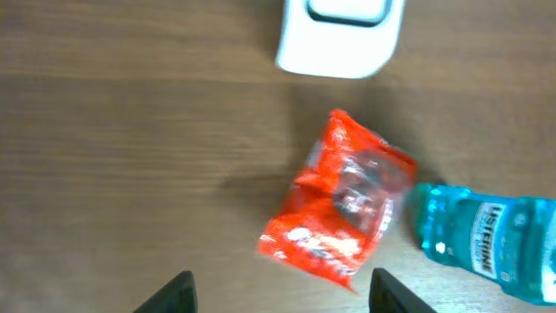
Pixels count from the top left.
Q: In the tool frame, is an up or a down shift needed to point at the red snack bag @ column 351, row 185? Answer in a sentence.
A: Move down.
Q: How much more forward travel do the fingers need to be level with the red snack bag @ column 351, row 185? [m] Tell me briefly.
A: Around 0.182m to go.
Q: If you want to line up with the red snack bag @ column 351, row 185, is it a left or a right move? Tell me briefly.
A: Right, that's it.
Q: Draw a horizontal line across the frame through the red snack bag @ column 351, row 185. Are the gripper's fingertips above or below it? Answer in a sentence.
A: The gripper's fingertips appear below the red snack bag @ column 351, row 185 in the frame.
